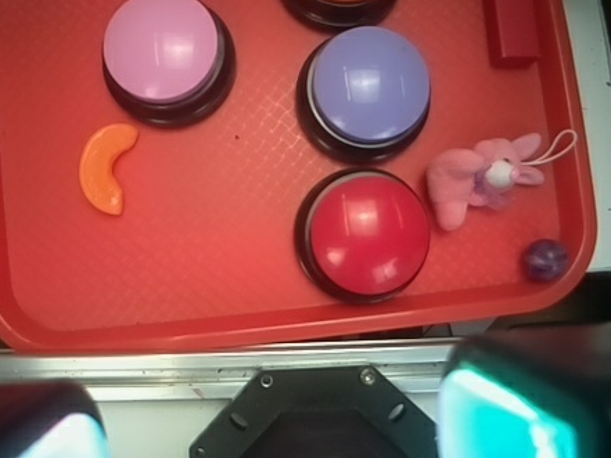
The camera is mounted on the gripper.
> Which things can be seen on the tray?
The tray holds several round domed buttons, an orange curved piece, a pink plush animal with a loop, a dark purple ball and a red block.
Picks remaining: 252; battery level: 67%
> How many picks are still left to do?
There are 252 picks left to do.
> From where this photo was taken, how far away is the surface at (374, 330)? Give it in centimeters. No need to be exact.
29cm
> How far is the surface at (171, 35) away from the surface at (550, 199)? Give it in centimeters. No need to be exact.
27cm
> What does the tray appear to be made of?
Plastic
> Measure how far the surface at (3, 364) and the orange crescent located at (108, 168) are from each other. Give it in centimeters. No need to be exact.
15cm
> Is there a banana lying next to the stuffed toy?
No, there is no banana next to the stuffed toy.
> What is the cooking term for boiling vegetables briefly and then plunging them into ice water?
Blanching
